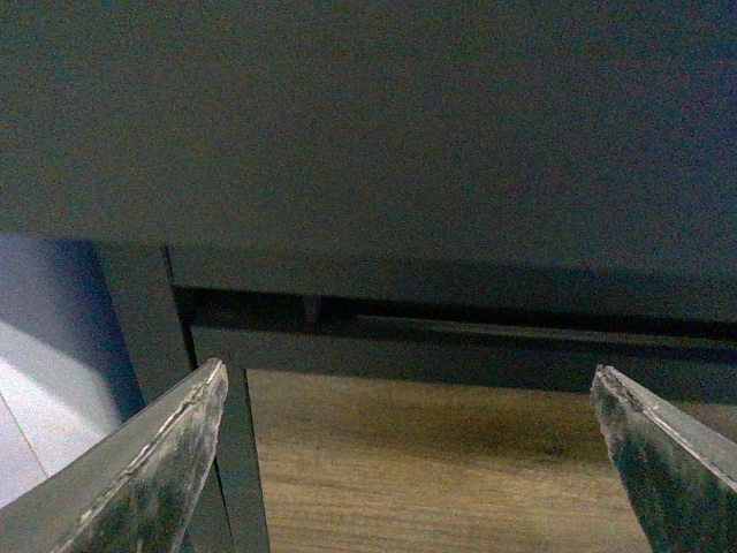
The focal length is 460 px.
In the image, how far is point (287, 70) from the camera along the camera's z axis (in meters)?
0.154

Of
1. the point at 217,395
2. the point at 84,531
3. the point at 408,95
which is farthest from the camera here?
the point at 408,95

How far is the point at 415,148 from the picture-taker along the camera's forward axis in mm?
164

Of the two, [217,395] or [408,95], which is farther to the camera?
[408,95]

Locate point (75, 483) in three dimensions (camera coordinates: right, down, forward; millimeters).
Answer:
(-41, 28, 64)

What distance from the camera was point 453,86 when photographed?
15.4 centimetres

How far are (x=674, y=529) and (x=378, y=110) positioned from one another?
0.457 feet

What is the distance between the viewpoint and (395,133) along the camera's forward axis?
0.533ft

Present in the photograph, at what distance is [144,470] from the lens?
0.070m

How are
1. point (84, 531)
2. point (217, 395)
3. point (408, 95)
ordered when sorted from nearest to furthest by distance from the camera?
point (84, 531) < point (217, 395) < point (408, 95)

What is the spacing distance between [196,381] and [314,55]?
0.115 metres

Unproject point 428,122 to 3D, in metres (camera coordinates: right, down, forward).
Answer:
(0.021, -0.056, 0.160)

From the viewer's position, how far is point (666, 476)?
0.259 ft

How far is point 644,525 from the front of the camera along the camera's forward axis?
0.284 feet

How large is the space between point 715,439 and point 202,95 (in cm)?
16.9

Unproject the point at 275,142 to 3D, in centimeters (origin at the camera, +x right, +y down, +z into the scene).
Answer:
(-3.4, -5.1, 16.6)

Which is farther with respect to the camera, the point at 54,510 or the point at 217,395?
the point at 217,395

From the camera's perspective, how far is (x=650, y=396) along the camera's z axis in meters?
0.086

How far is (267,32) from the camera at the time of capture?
0.489 ft

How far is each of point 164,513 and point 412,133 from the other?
0.135m

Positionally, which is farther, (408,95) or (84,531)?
(408,95)

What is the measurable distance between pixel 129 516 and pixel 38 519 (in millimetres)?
12
